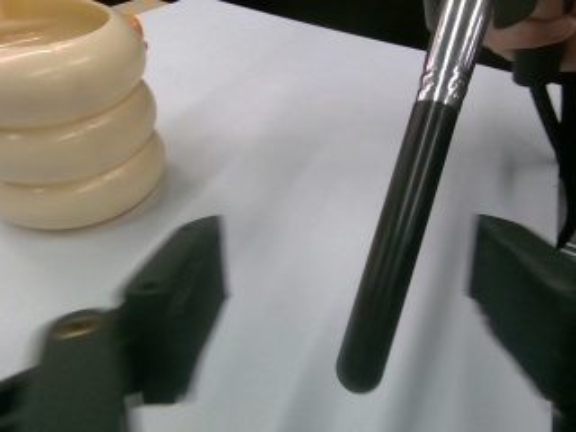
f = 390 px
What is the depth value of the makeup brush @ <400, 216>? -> Around 93 millimetres.
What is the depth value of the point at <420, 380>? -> Around 172 millimetres.
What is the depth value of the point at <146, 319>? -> Around 70 millimetres.
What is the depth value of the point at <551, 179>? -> Around 291 millimetres.
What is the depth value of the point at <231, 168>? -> Around 280 millimetres.
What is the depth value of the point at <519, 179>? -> Around 289 millimetres.
